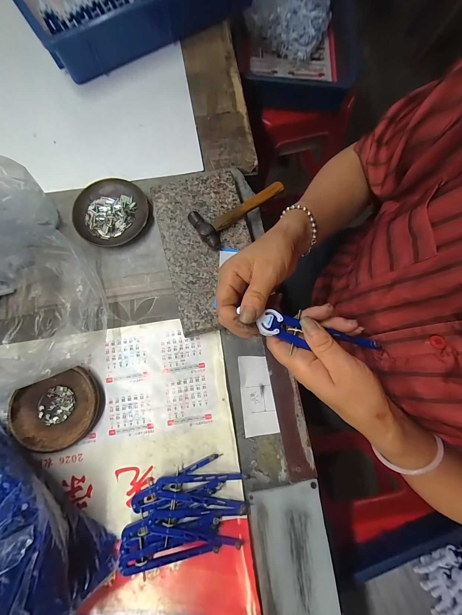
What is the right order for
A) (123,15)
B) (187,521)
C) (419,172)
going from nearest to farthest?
1. (419,172)
2. (187,521)
3. (123,15)

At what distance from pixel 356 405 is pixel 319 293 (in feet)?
0.89

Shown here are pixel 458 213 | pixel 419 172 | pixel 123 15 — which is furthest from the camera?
pixel 123 15

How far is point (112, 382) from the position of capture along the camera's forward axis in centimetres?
35.5

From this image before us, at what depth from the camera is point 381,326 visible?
0.26 meters

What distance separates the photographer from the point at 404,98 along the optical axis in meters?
0.27

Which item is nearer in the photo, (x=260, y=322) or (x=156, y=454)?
(x=260, y=322)

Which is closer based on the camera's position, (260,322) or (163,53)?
(260,322)

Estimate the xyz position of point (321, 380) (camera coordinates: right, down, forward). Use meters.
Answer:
(0.080, 0.064, 0.216)

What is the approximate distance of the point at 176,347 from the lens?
366 millimetres

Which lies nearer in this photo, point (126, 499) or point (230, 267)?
point (230, 267)

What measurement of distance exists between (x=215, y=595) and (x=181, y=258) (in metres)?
0.44

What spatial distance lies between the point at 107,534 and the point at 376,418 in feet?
1.17

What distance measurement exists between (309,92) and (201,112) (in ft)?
0.99

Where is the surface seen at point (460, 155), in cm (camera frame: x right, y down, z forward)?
(19.5, -12.9, 20.8)

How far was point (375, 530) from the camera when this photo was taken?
469mm

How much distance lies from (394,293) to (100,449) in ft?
1.35

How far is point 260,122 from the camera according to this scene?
0.63 m

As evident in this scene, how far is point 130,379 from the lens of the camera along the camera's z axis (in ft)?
1.17

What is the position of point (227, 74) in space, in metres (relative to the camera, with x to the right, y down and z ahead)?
(-0.007, -0.463, 0.487)

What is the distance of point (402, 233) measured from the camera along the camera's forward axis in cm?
23.7

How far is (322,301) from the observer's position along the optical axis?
45.4 centimetres

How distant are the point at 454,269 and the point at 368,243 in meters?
0.10
